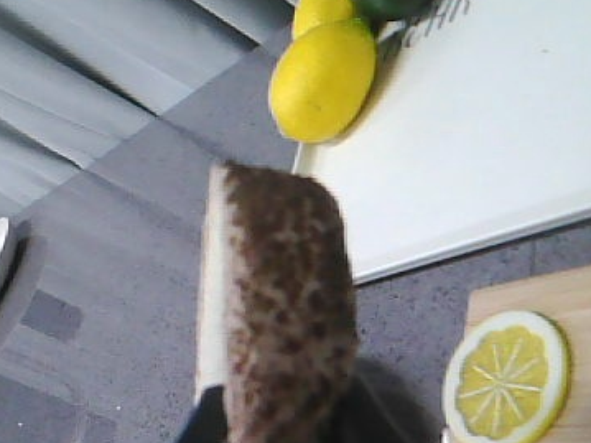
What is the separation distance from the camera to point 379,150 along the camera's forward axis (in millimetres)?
511

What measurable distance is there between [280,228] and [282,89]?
440mm

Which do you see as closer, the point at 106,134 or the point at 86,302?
the point at 86,302

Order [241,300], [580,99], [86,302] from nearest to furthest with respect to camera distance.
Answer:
[241,300] → [580,99] → [86,302]

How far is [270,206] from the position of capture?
110 mm

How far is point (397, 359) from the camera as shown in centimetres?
40.0

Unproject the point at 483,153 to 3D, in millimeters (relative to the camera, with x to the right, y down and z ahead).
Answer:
(98, -35, 428)

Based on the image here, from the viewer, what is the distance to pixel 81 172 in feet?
3.628

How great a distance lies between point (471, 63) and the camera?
478 mm

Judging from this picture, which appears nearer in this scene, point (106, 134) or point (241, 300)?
point (241, 300)

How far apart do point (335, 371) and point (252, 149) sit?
0.577 meters

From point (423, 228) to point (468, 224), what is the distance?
33 mm

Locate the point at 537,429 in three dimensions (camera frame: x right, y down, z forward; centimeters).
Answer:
(8.8, 7.5, 29.9)

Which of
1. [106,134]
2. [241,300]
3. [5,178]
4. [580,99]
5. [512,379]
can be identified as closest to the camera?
[241,300]

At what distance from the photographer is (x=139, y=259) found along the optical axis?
757mm

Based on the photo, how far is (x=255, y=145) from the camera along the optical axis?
2.193ft

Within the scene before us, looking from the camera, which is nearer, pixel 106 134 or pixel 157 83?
pixel 157 83

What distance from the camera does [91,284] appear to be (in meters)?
0.827

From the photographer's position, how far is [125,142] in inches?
39.40

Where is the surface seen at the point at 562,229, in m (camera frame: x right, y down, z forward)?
(0.117, 0.004, 0.360)

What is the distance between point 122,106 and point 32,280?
253 mm

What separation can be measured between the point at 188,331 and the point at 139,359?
69 millimetres

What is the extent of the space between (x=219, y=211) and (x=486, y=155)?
0.332 meters
